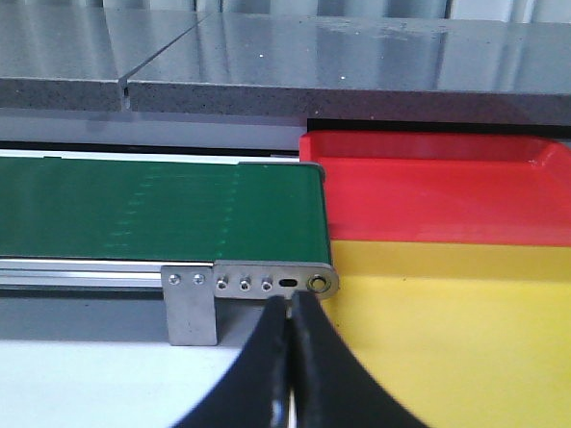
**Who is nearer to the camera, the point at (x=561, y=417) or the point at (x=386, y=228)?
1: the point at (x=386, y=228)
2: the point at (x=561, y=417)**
2: the point at (x=561, y=417)

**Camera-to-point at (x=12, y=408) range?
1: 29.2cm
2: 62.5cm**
1: 29.2cm

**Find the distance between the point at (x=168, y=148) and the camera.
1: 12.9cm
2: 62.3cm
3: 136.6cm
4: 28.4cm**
2: 62.3cm

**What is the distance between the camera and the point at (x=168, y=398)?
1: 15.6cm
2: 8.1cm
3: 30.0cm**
3: 30.0cm

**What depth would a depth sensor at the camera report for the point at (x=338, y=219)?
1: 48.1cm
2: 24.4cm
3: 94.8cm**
1: 48.1cm

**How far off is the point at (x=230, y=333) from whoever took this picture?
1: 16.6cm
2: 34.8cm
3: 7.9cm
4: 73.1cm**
2: 34.8cm

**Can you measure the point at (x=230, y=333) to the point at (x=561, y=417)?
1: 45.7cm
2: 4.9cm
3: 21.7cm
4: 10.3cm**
3: 21.7cm

